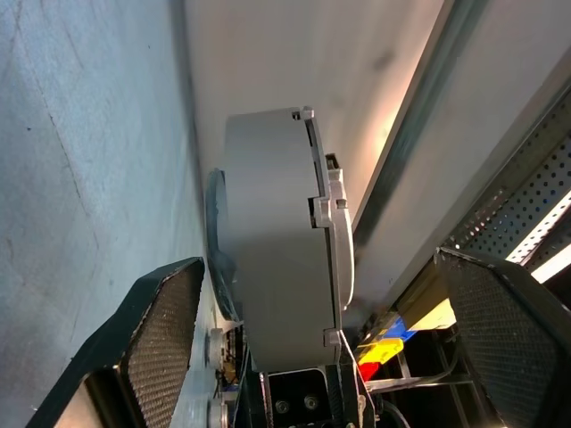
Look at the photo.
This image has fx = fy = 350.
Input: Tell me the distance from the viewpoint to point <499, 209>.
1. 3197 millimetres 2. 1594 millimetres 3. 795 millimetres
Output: 3. 795 millimetres
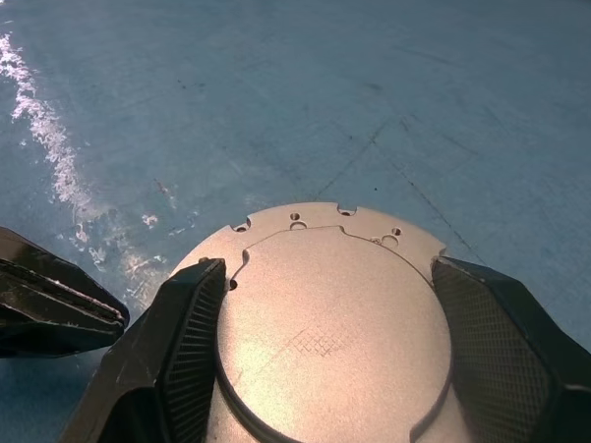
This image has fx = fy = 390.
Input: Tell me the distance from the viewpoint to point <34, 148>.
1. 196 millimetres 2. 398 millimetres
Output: 1. 196 millimetres
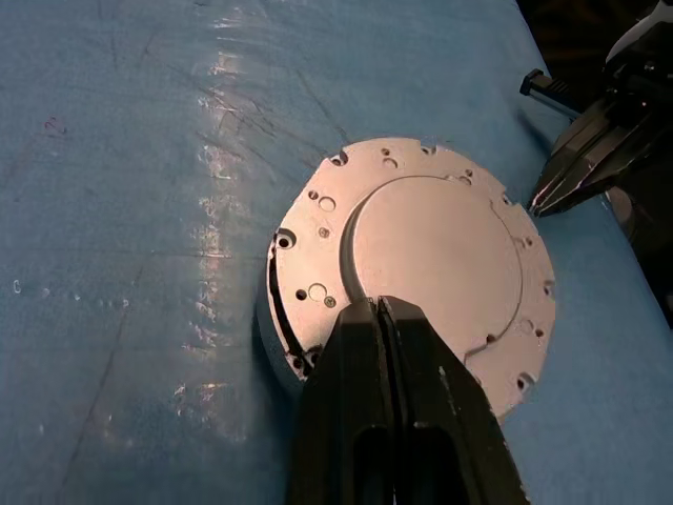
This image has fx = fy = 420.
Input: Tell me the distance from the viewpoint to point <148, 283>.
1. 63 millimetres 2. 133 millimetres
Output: 2. 133 millimetres
